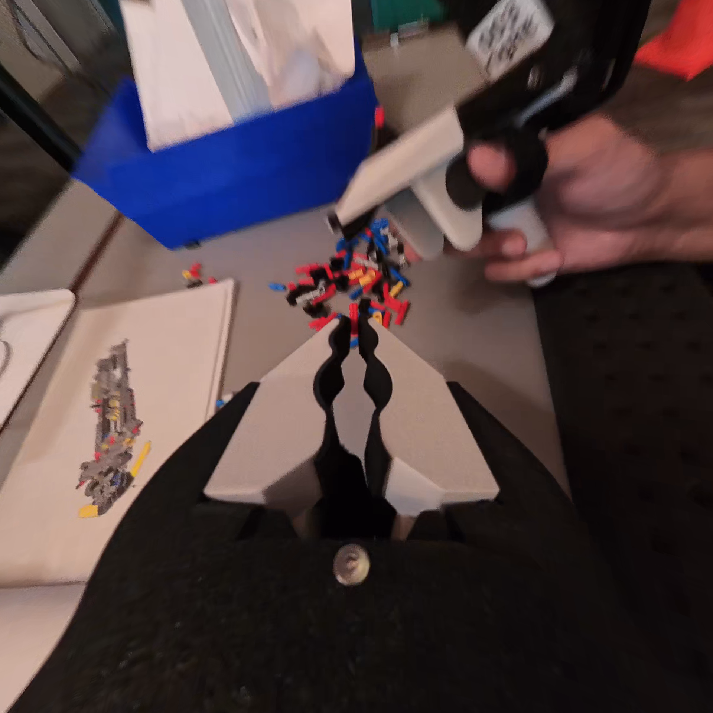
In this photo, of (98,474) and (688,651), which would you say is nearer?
(688,651)

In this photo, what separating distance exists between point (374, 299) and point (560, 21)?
0.634 feet

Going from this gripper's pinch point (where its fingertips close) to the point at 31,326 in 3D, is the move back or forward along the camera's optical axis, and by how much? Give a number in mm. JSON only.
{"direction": "forward", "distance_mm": 198}

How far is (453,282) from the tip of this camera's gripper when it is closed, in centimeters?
14.6

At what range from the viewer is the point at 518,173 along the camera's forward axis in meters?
0.14

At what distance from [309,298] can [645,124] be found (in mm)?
1796

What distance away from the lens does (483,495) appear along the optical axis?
6.4cm

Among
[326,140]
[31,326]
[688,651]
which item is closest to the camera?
[688,651]

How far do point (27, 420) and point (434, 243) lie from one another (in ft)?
1.33

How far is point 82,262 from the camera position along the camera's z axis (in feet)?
1.29

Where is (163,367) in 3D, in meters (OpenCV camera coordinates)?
(-0.182, 0.010, 0.282)

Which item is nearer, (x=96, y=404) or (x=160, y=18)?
(x=96, y=404)

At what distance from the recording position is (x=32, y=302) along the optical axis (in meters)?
0.37

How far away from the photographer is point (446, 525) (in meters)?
0.06

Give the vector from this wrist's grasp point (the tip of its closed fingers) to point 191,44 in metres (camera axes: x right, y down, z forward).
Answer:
(-0.182, -0.330, 0.177)

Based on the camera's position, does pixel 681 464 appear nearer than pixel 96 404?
Yes

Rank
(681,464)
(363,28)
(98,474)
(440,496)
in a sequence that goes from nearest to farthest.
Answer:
1. (440,496)
2. (681,464)
3. (98,474)
4. (363,28)

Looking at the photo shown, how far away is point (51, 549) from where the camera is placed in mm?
222

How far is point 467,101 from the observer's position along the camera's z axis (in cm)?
12.7

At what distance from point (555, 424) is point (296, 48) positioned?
35.7 centimetres

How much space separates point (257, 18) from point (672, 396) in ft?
1.35

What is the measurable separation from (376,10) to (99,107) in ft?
11.45

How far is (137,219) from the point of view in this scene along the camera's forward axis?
32.1 cm

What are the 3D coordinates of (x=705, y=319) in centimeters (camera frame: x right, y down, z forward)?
(21.5, -2.2, 18.4)

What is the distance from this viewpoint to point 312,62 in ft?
0.87

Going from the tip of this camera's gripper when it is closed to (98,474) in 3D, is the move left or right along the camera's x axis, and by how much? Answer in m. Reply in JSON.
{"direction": "left", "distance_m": 0.210}

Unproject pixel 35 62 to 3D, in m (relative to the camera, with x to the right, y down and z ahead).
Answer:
(-3.299, -3.021, 3.071)
